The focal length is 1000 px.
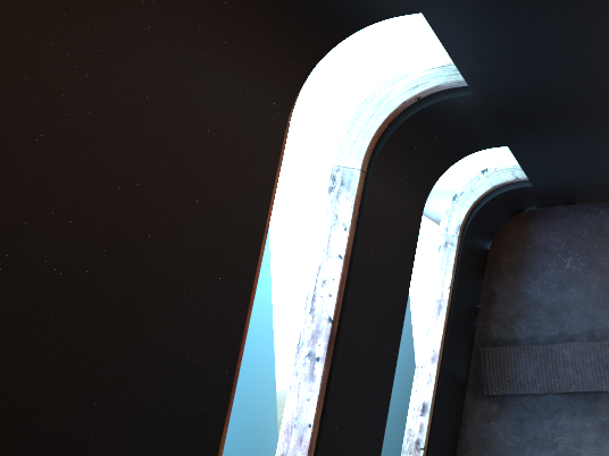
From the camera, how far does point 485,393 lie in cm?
1029

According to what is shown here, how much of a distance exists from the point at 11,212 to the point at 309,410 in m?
3.30

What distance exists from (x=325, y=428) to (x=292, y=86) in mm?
2252

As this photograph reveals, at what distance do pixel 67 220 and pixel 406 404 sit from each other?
29.7 feet

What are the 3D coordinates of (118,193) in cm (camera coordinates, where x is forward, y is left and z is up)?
(318, 59, 11)

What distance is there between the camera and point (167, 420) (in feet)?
12.6

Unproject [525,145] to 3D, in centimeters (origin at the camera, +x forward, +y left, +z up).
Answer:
(719, -157, 59)

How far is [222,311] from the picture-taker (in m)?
4.15

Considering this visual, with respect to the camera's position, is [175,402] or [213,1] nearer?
[213,1]

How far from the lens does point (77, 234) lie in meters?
3.00

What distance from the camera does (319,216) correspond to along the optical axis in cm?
939

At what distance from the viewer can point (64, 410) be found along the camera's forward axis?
313 cm

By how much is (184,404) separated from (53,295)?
45.3 inches

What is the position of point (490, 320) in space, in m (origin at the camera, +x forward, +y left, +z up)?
(10.37, -1.85, -0.89)

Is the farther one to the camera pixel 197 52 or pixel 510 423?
pixel 510 423

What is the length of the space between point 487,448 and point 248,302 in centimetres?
643

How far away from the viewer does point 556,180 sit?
28.4 ft

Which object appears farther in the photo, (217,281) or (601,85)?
(601,85)

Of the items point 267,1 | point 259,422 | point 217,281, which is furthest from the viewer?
point 259,422

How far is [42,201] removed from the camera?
279 centimetres

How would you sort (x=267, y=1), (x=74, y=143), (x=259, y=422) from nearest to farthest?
(x=74, y=143)
(x=267, y=1)
(x=259, y=422)

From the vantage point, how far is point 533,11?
14.4 ft

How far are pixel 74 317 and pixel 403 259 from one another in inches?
163
